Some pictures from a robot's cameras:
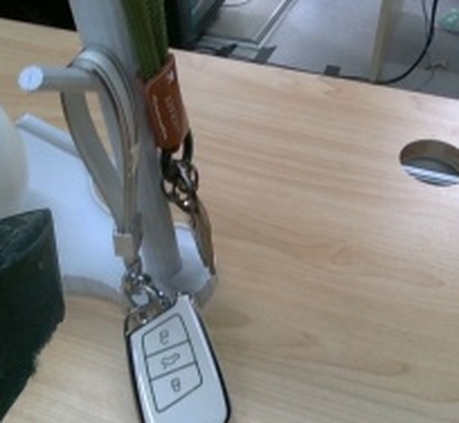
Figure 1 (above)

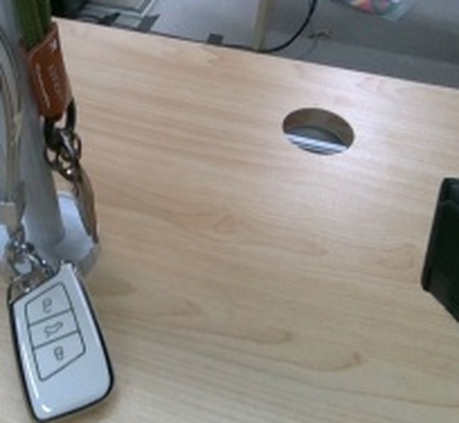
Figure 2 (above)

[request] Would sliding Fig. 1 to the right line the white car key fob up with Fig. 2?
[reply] no
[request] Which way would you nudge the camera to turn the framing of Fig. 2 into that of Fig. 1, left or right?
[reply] left
